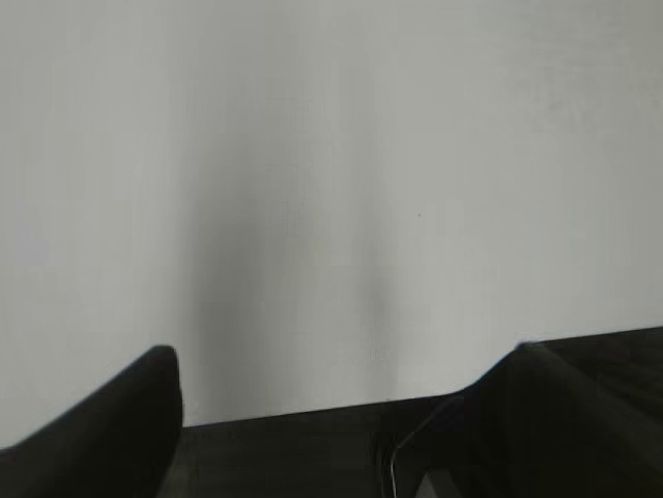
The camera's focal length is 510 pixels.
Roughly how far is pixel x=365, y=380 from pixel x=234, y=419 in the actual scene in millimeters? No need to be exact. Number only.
82
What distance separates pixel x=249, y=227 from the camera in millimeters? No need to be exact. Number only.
325
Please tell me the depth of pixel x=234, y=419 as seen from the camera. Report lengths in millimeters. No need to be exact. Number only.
309
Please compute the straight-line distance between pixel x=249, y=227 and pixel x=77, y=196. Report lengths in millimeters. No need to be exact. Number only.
115
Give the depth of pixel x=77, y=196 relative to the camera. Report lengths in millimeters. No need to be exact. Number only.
335
